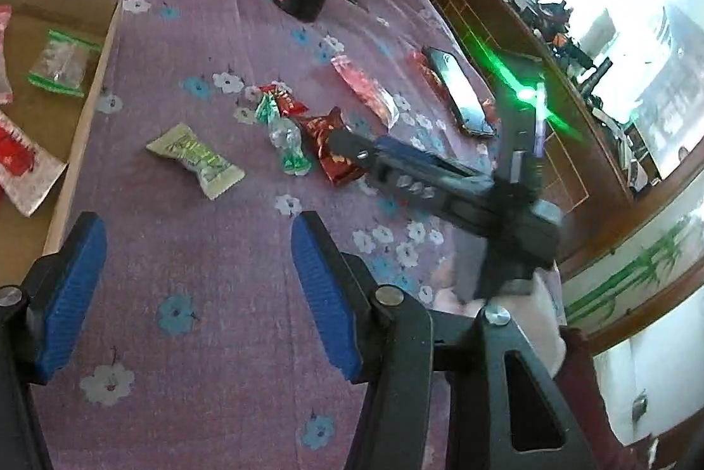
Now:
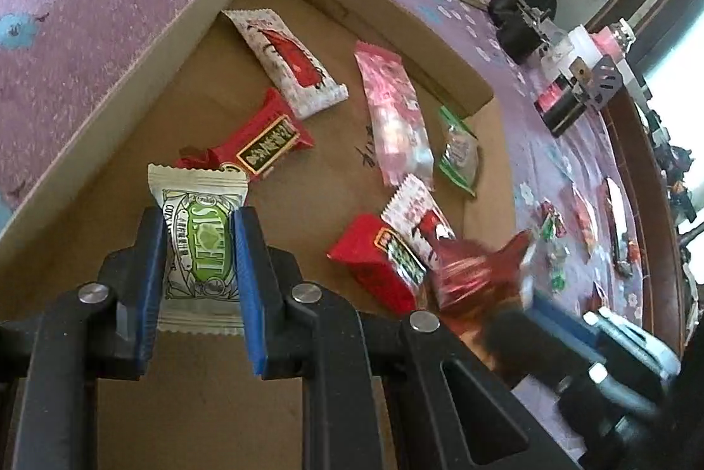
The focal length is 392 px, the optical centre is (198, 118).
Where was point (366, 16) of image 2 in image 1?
out of view
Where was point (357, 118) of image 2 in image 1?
out of view
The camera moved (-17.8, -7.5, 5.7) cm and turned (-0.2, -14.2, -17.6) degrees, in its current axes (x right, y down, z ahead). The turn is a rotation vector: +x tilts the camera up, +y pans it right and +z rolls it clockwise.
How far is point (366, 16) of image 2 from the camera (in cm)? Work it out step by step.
Match in image 1: out of view, so can't triangulate
Depth ≈ 23.8 cm
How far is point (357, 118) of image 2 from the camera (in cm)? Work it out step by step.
Match in image 1: out of view, so can't triangulate
Depth ≈ 20.2 cm
